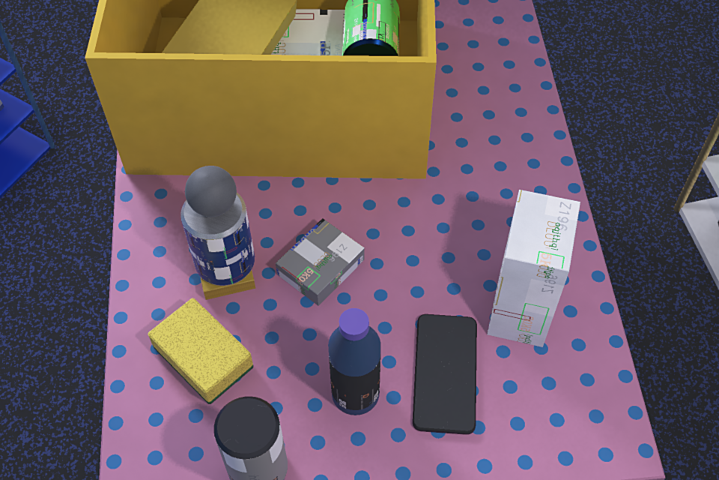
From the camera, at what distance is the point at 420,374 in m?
1.092

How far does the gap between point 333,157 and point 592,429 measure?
462 mm

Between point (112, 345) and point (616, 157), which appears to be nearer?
point (112, 345)

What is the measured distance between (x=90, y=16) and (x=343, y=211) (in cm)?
175.4

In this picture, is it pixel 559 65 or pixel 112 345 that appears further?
pixel 559 65

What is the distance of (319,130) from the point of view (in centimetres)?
117.7

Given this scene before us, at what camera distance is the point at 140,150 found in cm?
121.8

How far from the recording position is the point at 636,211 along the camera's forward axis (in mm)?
2318

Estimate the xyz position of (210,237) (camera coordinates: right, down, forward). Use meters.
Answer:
(-0.166, -0.003, 1.052)

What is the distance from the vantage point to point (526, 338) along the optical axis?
1111 mm

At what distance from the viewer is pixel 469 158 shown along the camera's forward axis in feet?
4.177

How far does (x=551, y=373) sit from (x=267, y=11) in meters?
0.606

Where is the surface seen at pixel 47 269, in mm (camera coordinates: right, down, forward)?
(-738, 70, 2237)

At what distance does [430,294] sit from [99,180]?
4.735 ft

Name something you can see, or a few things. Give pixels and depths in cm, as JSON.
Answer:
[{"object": "box", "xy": [534, 267], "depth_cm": 98.3}]

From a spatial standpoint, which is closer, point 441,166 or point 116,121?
point 116,121

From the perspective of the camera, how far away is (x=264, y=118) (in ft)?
3.801

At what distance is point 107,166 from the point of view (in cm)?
240.2
